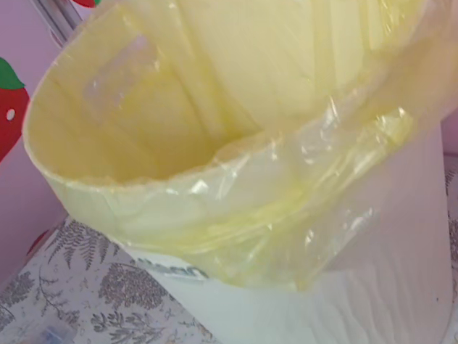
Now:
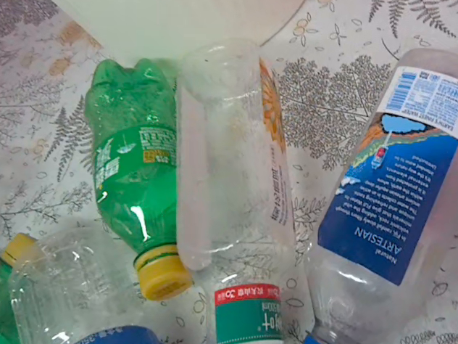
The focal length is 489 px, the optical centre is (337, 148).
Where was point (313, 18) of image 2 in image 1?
out of view
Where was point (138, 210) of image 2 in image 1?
out of view
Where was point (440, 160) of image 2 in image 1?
out of view
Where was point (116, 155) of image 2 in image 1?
out of view
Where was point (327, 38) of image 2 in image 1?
out of view
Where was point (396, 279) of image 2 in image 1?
out of view
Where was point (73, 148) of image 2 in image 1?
out of view
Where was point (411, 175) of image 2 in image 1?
out of view
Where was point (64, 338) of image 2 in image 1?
out of view
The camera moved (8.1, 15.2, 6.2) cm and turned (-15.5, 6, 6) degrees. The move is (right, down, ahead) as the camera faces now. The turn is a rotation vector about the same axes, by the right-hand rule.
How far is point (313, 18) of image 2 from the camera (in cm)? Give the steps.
Match in image 1: out of view, so can't triangulate
Depth by eye: about 40.1 cm
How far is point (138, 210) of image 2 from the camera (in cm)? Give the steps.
Match in image 1: out of view, so can't triangulate
Depth by eye: about 29.3 cm
